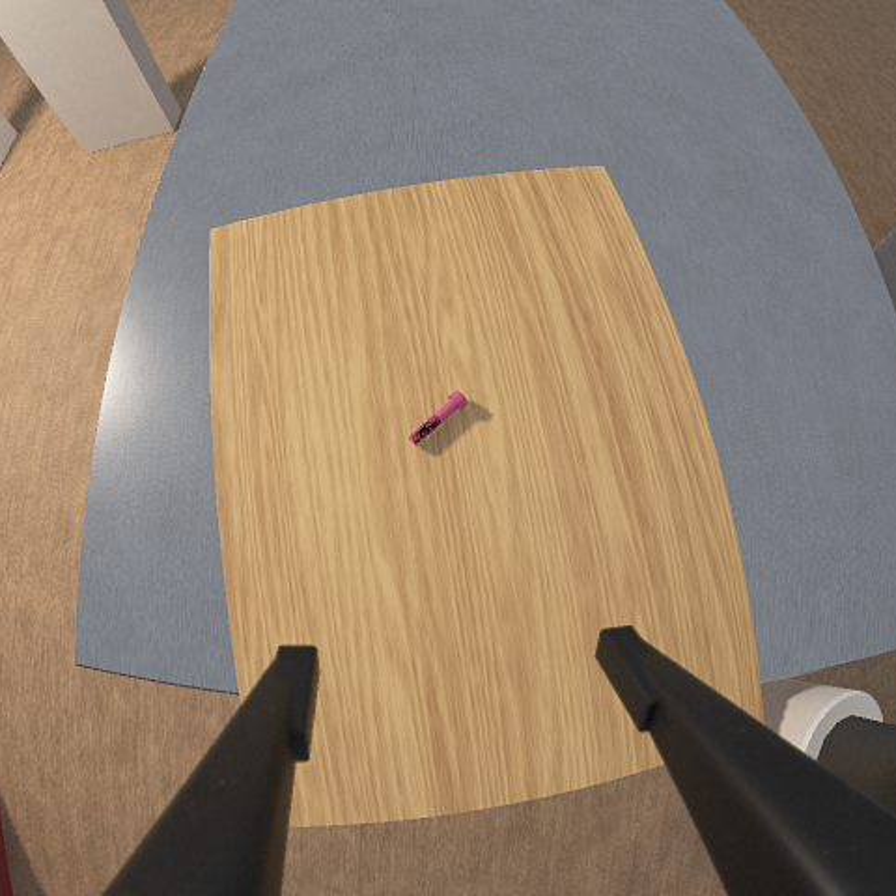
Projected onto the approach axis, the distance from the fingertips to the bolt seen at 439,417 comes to 23 centimeters.
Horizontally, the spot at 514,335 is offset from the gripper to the right.
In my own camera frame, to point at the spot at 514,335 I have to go up.
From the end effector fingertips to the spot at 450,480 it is 22 centimeters.
